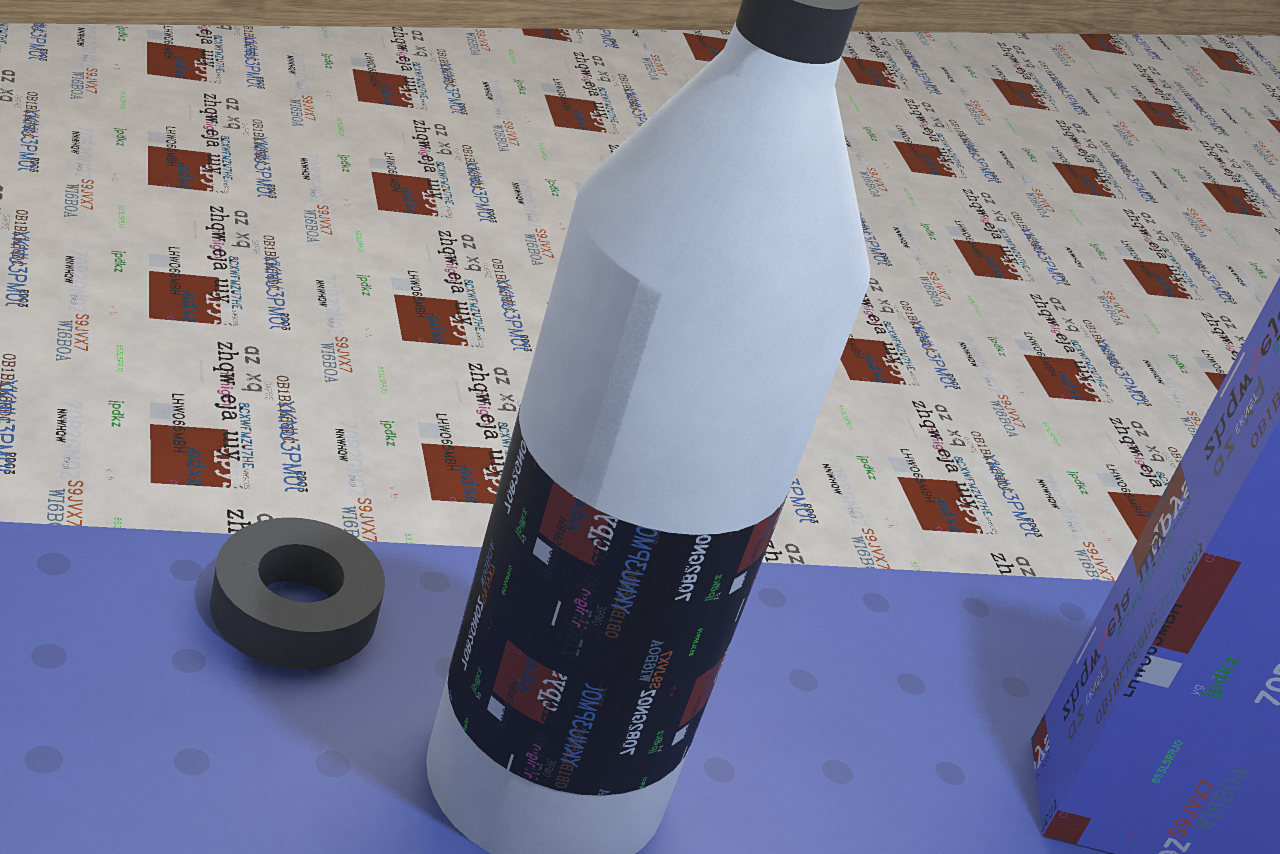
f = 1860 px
The distance separating the point at (1159, 176) and the bottle located at (655, 444) is roughly 3.2 metres.
The image puts the point at (649, 656) at a depth of 0.6 metres.
Between the bottle located at (655, 444) and the point at (656, 0), the one closer to the camera is the bottle located at (655, 444).
From where the picture was taken, the point at (389, 194) is about 2.7 metres away.
The camera is separated from the point at (642, 828) by 0.6 metres.
A string stretched from the point at (642, 828) to the point at (389, 194) would measure 2.2 metres.
The camera sees the point at (414, 118) at a depth of 2.9 metres.
As for the point at (1159, 176) and the point at (77, 707), the farther away is the point at (1159, 176).
